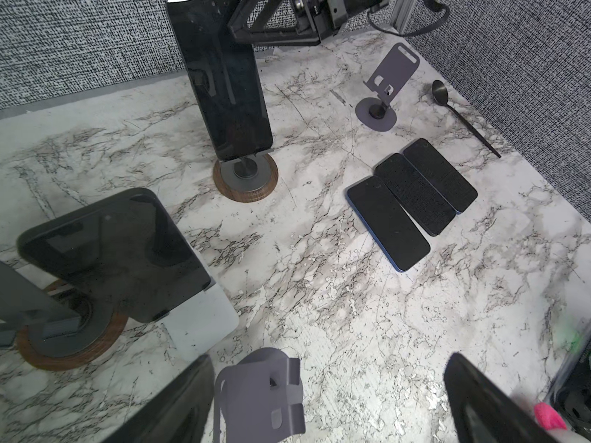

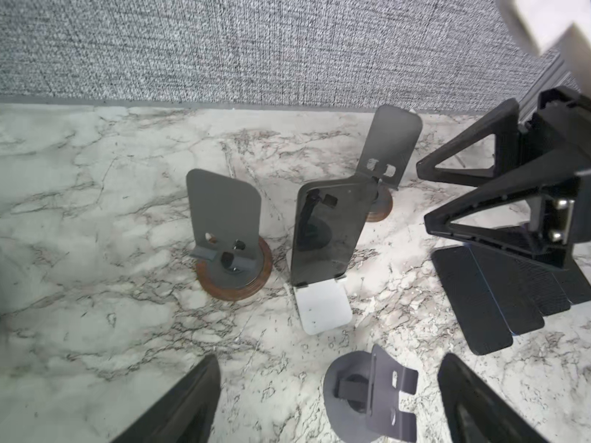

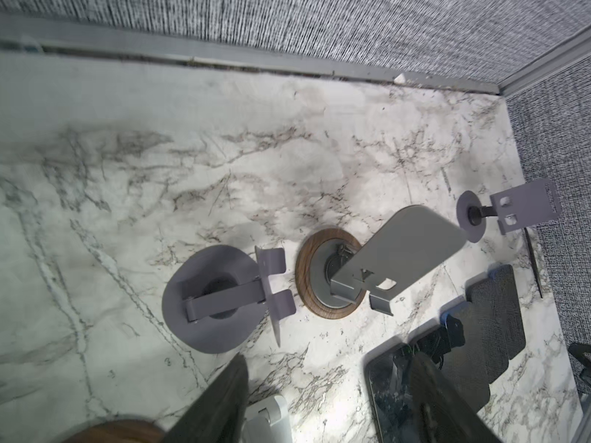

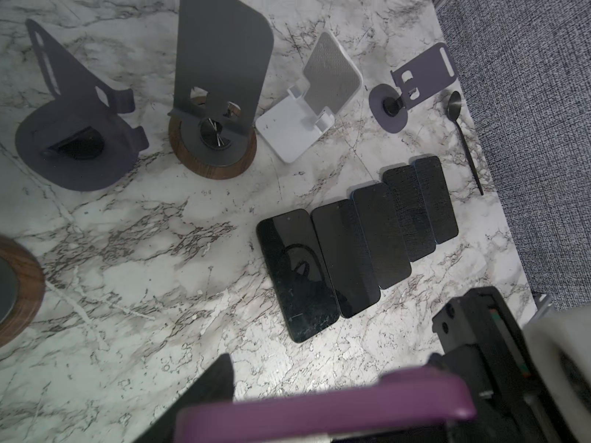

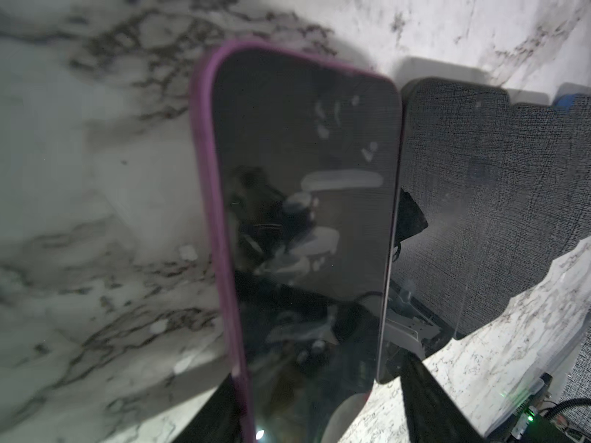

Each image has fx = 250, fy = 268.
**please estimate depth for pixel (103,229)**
6.9 centimeters

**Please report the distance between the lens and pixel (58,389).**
7.5 centimeters

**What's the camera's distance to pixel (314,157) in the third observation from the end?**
29.0 centimeters

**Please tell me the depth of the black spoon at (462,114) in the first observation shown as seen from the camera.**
50.6 centimeters

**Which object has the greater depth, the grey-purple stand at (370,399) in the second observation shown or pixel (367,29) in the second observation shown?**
Pixel (367,29) in the second observation shown

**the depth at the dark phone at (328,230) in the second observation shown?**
23.5 centimeters

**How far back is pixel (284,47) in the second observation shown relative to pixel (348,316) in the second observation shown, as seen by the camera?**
16.8 centimeters

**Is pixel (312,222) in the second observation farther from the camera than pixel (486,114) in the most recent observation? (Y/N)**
Y

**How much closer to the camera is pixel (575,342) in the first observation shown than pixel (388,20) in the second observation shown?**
14.7 centimeters

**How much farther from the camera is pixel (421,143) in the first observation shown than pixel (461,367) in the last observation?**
24.9 centimeters

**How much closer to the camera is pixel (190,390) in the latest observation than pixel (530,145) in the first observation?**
41.5 centimeters

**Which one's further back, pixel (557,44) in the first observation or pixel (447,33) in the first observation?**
Pixel (447,33) in the first observation

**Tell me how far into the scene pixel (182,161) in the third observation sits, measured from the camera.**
23.7 centimeters

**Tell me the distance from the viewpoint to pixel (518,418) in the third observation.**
37.4 centimeters

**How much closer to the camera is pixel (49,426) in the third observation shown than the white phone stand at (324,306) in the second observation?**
13.1 centimeters

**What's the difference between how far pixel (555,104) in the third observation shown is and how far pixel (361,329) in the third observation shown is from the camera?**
19.7 centimeters

